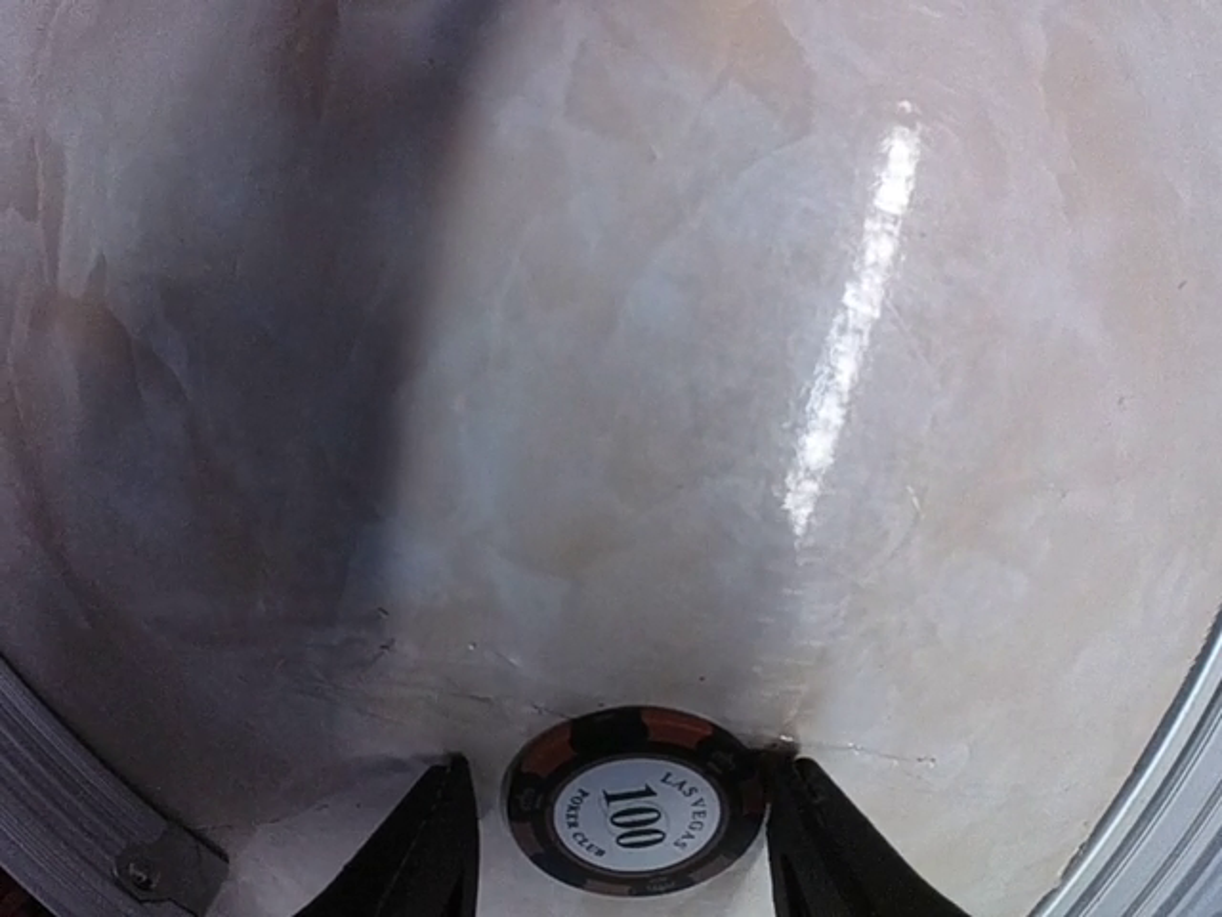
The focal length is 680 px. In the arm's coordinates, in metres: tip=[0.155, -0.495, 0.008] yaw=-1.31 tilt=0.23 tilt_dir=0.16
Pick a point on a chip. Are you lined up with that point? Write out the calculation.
Chip: pixel (631, 801)
Where the gripper would land: (621, 793)
Offset right in the picture ≈ 0.001 m
Offset up in the picture ≈ 0.001 m
Picture right, in the arm's axes = (cos(yaw), sin(yaw)) = (cos(-1.31), sin(-1.31)) = (0.258, -0.966)
Picture up, in the arm's axes = (-sin(yaw), cos(yaw)) = (0.966, 0.258)
Move = offset right × picture right + offset up × picture up = 0.001 × (0.258, -0.966) + 0.001 × (0.966, 0.258) = (0.001, -0.001) m
New position = tip + move = (0.155, -0.495) + (0.001, -0.001) = (0.156, -0.496) m
Distance to move = √(0.001² + (-0.001)²) = 0.001 m
Lined up (within 0.02 m)? 0.001 < 0.02, so yes
